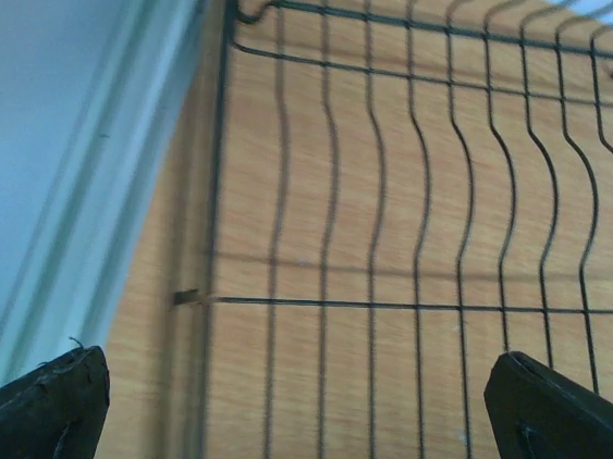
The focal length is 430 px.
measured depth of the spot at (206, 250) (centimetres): 22.9
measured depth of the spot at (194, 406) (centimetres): 21.4
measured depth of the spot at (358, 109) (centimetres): 26.5
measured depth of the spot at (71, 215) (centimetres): 23.8
